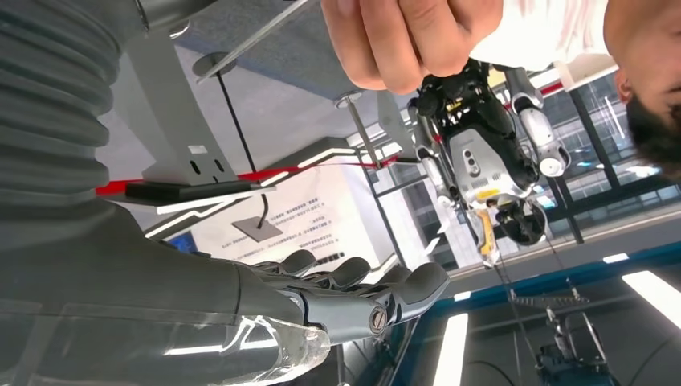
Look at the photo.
Answer this for the image: pixel 128,75 closer to the camera than pixel 459,196?
[1] No [2] Yes
[2]
Determine whether pixel 166,177 or pixel 542,129 is closer to the camera.
[1] pixel 542,129 [2] pixel 166,177
[2]
depth of pixel 148,106
[1] 0.52 metres [2] 0.27 metres [3] 1.99 metres [4] 1.02 metres
[4]
